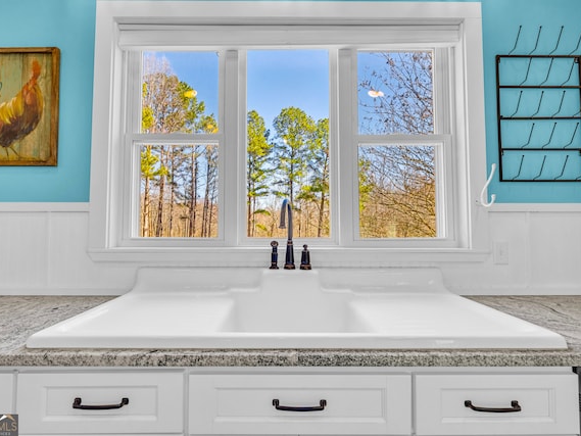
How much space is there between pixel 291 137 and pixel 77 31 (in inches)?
43.5

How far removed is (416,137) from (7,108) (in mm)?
1881

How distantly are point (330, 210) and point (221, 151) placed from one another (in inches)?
23.2

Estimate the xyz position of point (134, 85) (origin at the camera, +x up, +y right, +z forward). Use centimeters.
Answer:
(65, -76, 183)

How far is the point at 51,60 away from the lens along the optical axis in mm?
1707

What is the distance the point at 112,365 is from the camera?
0.86 metres

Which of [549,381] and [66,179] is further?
[66,179]

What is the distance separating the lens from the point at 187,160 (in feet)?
6.01

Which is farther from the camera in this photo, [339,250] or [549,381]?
[339,250]

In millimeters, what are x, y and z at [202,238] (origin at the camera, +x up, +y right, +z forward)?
(-96, -415, 1787)

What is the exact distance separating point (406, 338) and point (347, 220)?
91 centimetres

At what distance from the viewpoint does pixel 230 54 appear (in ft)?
5.94

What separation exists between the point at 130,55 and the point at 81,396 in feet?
5.09

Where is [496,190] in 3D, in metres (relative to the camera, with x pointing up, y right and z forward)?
(0.12, 0.92, 1.73)

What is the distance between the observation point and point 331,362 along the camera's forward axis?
880 mm

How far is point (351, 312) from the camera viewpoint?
4.72 feet

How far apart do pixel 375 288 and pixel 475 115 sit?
2.89 feet

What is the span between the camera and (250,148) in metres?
1.83

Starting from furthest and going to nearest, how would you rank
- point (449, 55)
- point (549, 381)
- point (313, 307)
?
1. point (449, 55)
2. point (313, 307)
3. point (549, 381)

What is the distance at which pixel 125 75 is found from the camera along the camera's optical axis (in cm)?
180

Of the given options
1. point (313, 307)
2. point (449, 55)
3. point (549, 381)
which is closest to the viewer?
point (549, 381)

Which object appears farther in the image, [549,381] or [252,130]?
[252,130]

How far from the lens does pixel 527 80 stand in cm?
177
